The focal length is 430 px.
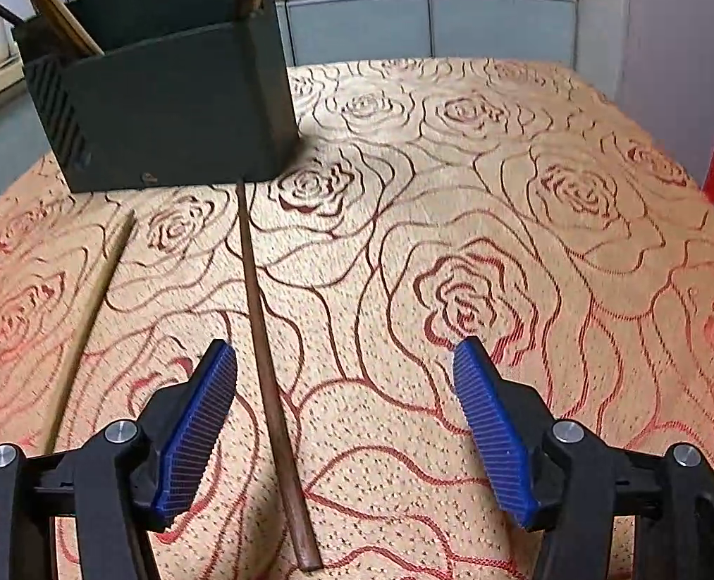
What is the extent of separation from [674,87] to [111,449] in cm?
102.5

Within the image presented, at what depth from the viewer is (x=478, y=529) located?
0.394 feet

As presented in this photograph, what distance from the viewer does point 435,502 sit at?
0.425ft

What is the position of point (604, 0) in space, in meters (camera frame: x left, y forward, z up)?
(-0.540, 0.658, 0.595)

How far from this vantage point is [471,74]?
429 mm

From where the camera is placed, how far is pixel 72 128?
0.903 feet

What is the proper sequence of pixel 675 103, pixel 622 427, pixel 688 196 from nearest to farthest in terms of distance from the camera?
pixel 622 427, pixel 688 196, pixel 675 103

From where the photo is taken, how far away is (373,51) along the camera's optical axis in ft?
3.238

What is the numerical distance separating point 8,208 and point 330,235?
0.343 m

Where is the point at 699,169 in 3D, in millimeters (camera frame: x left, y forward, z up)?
(-820, 763, 255)

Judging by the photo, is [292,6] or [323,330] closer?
[323,330]

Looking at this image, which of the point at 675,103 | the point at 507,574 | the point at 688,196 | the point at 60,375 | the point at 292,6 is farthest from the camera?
the point at 292,6

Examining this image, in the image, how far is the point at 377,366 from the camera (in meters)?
0.172

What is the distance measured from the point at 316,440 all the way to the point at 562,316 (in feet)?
0.385

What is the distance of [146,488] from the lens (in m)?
0.067

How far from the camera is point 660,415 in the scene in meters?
0.135

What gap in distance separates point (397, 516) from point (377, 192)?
19.5 cm

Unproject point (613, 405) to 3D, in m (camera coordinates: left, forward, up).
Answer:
(-0.099, 0.143, -0.047)

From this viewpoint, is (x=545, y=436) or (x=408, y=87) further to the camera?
(x=408, y=87)

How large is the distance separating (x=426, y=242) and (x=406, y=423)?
10.6 cm

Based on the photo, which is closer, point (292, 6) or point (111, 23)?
point (111, 23)

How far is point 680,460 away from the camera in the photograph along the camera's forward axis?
64mm

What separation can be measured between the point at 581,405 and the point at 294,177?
0.755 feet
